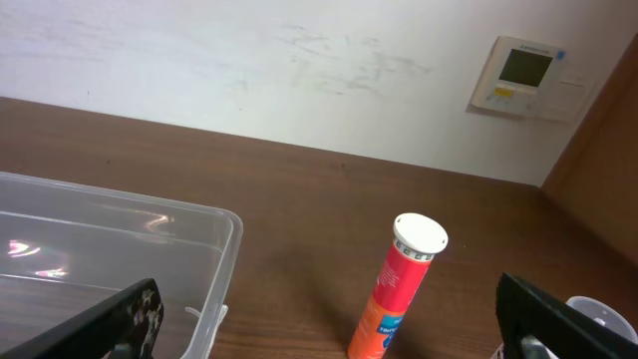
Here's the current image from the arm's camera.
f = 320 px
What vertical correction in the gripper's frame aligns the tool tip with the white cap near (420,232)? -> down 4.1 cm
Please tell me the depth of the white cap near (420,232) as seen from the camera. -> 19.7 cm
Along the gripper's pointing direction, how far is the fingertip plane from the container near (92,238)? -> 13.7 cm
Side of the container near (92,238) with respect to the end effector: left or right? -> left
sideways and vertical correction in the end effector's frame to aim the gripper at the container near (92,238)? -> left 17.8 cm; down 7.7 cm
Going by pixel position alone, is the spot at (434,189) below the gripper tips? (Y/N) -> N
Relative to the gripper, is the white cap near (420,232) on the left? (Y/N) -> N
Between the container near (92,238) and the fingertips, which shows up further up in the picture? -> the container near (92,238)
